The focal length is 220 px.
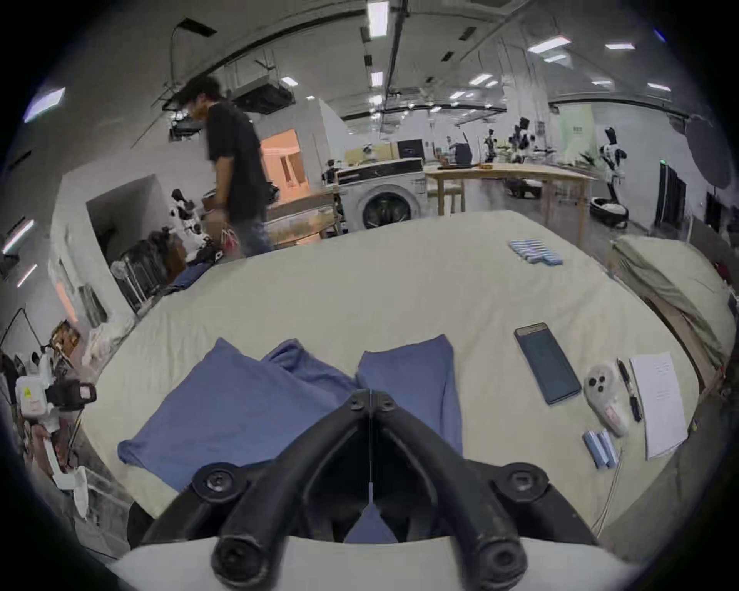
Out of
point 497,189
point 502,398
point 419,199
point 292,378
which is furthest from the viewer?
point 497,189

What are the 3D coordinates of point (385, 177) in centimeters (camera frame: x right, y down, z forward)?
(10.3, -77.5, 129.5)

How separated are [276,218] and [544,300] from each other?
1.726 meters

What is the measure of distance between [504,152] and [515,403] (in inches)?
181.08

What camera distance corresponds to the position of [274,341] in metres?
0.481

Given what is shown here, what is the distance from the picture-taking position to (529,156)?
2.751m

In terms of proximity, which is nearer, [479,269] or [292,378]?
[292,378]

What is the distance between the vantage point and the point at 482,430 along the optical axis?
24.1 cm

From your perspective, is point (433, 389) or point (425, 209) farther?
point (425, 209)

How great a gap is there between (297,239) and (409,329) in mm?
1454

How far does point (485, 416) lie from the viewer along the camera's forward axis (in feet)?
0.843

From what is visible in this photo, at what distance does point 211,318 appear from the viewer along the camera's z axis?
615 millimetres

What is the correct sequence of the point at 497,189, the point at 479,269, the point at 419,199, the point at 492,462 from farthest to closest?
the point at 497,189, the point at 419,199, the point at 479,269, the point at 492,462

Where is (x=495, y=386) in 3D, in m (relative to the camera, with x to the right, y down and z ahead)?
(0.197, 0.142, 0.287)

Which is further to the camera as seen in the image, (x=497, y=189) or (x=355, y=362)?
(x=497, y=189)

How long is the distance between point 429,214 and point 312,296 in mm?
1202

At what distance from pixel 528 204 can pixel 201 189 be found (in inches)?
290.84

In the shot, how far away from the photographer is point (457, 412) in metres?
0.274

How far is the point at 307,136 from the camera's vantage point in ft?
15.738

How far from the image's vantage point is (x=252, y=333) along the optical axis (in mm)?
519

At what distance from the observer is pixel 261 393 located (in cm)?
35.4

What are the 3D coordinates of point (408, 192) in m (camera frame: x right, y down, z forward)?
(0.265, -0.699, 1.362)

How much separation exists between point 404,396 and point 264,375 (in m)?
0.272
